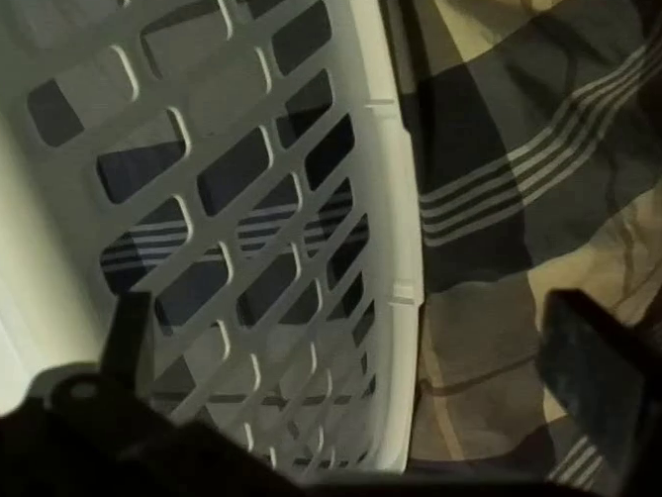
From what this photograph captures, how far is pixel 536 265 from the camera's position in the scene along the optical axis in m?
0.52

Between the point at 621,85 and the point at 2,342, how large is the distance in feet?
1.50

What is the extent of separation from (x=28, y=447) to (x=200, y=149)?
22.6 centimetres

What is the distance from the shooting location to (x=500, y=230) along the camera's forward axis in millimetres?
500

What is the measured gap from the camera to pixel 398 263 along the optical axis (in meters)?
0.50

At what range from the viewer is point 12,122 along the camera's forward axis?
0.23 m

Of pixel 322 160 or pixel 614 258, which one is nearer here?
pixel 322 160

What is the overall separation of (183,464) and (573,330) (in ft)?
0.31

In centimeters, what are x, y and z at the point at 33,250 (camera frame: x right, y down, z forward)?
(-10.6, 0.1, 24.8)

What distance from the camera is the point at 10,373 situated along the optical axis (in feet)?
0.92

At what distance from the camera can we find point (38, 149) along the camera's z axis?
24.2 centimetres

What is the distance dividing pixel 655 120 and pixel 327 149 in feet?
0.91

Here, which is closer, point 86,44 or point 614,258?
point 86,44

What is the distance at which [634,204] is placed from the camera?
57.1cm

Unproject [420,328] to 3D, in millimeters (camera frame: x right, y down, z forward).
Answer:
(60, 55, 527)

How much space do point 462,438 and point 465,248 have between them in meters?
0.16

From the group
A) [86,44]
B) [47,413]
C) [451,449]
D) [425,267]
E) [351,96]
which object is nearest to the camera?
[47,413]

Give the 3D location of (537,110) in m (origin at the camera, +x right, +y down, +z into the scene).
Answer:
(0.127, -0.088, 0.480)

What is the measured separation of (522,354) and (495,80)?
193mm

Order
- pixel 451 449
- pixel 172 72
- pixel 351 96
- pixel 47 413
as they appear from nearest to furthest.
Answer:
pixel 47 413
pixel 172 72
pixel 351 96
pixel 451 449

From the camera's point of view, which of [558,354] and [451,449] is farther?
[451,449]

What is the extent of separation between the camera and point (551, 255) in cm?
52.6

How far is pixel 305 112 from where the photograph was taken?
0.42 m
